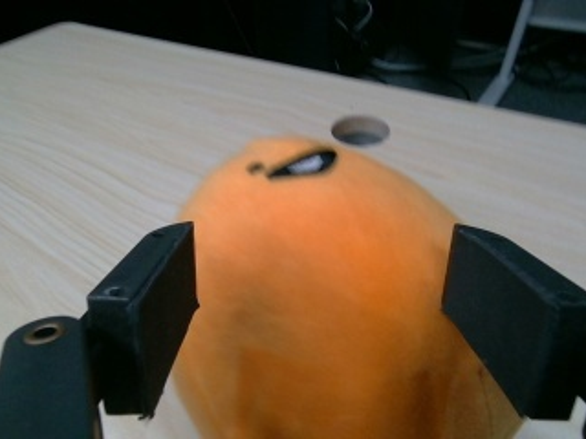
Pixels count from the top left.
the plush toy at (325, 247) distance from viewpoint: 3.6 inches
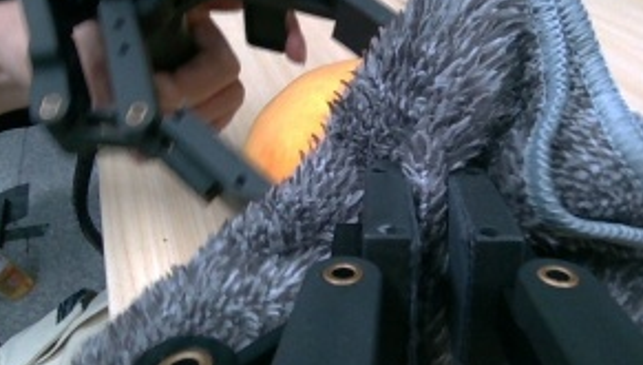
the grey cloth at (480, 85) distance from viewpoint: 3.2 inches
